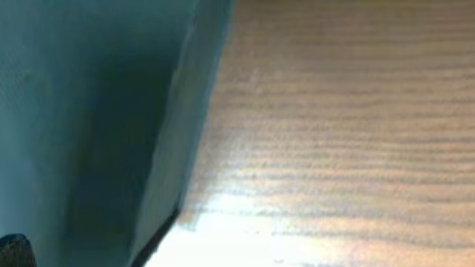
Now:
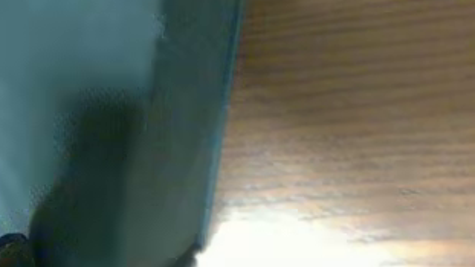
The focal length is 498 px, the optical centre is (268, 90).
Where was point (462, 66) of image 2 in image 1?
[404, 81]
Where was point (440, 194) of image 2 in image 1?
[376, 182]
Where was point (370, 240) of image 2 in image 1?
[317, 214]
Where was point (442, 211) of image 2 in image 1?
[376, 195]
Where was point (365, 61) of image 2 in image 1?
[328, 69]
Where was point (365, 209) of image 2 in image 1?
[316, 190]
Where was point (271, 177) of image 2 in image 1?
[241, 158]
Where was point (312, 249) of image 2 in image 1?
[270, 218]
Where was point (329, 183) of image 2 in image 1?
[289, 167]
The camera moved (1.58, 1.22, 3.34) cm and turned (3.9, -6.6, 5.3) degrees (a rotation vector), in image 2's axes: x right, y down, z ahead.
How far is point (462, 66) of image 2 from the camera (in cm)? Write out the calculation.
Same point in image 1: (404, 81)
Lens distortion: small
Corrected for the turn = (404, 81) rotated by (-3.9, 6.6, -5.3) degrees = (468, 99)
Disparity in y = 99 - 66 = 33 px
Pixels from centre = 99 - 90 = 9 px
Depth = (focal length * move down - pixels from centre * move ahead) / disparity = (498 * 1.22 - 9 * 3.34) / 33 = (607.56 - 30.06) / 33 = 577.5 / 33 = 17.5 cm
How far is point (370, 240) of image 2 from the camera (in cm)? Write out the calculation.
Same point in image 1: (317, 214)
Lens distortion: small
Corrected for the turn = (317, 214) rotated by (-3.9, 6.6, -5.3) degrees = (391, 246)
Disparity in x = 391 - 370 = 21 px
Pixels from centre = 391 - 268 = 123 px
Depth = (focal length * move right - pixels from centre * move ahead) / disparity = (498 * 1.58 - 123 * 3.34) / 21 = (786.84 - 410.82) / 21 = 376.02 / 21 = 17.9 cm
